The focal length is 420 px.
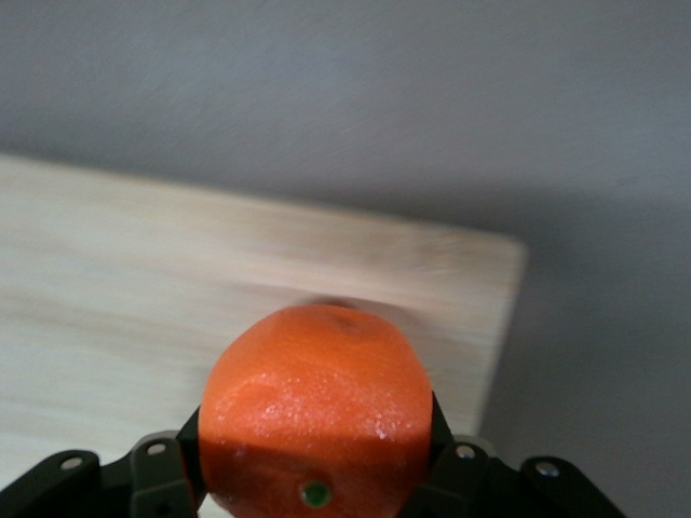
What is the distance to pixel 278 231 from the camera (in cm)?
15.9

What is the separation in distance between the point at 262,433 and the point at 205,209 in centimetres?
8.8

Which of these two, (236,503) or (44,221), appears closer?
(236,503)

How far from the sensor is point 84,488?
0.328 ft

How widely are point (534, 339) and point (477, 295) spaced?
3.8cm

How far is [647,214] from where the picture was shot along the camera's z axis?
0.160 metres

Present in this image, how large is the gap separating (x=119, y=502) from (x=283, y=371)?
0.050 meters

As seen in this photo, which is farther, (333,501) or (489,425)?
(489,425)

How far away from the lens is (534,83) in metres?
0.152

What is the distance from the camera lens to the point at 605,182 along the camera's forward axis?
159mm

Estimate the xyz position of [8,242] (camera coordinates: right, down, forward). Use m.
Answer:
(-0.138, -0.009, 0.168)

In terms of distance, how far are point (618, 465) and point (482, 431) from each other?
0.210 feet

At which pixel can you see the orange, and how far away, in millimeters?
[315,416], 108 millimeters

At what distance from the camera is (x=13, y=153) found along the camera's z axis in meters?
0.170

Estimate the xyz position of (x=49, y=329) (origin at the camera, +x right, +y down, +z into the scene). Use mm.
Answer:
(-127, 28, 176)

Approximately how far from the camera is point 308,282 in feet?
0.533

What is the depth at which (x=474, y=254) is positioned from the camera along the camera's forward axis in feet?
0.515

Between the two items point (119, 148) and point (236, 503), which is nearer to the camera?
point (236, 503)
